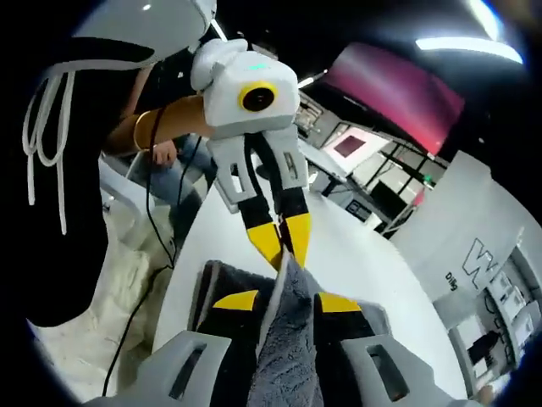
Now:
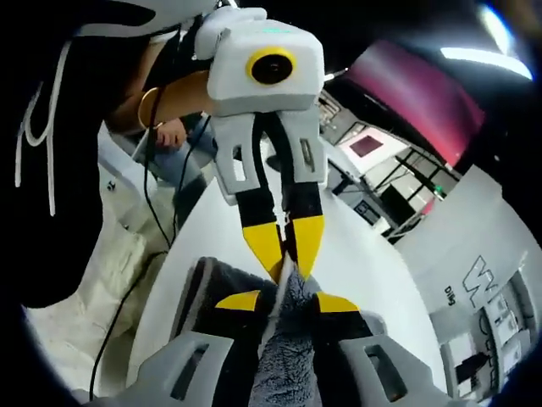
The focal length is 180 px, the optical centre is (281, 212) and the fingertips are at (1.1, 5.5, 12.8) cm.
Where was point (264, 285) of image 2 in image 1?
[267, 281]
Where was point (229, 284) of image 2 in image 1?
[234, 283]
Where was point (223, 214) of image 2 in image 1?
[223, 222]
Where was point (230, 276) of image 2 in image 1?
[235, 276]
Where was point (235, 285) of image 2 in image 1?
[239, 283]
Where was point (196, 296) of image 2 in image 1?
[207, 297]
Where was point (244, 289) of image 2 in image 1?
[246, 287]
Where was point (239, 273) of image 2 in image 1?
[242, 273]
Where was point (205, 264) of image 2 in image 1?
[212, 267]
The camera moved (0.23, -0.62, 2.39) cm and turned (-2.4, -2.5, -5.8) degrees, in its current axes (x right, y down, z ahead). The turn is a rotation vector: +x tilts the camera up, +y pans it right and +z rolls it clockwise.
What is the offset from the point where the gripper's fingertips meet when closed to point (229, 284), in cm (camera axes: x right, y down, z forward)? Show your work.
In image 1: (234, 283)
Lens distortion: small
Corrected for the turn = (234, 283) rotated by (2.4, 2.5, 5.8) degrees = (237, 269)
Parallax in y = 269 - 284 = -15 px
Pixels from centre = 269 - 212 = 57 px
Depth = (focal length · move down - pixels from centre · move ahead) / parallax = (180 · (-0.62) - 57 · 2.39) / (-15) = (-111.6 - 136.23) / (-15) = -247.83 / (-15) = 16.5 cm
Right of the camera ≈ -5.3 cm
Down from the camera ≈ 7.3 cm
From the fingertips = (right, down, depth) - fingertips = (-5.3, 7.3, 16.5) - (1.1, 5.5, 12.8) = (-6.4, 1.8, 3.7) cm
Between the fingers? no
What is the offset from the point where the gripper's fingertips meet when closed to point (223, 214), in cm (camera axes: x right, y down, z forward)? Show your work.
In image 1: (223, 222)
Lens distortion: small
Corrected for the turn = (223, 222) rotated by (2.4, 2.5, 5.8) degrees = (231, 209)
Parallax in x = 231 - 223 = 8 px, too small to triangulate
Depth by eye ≈ 24.7 cm
Right of the camera ≈ -8.2 cm
Down from the camera ≈ 0.4 cm
From the fingertips = (right, down, depth) - fingertips = (-8.2, 0.4, 24.7) - (1.1, 5.5, 12.8) = (-9.3, -5.1, 11.9) cm
Between the fingers? no
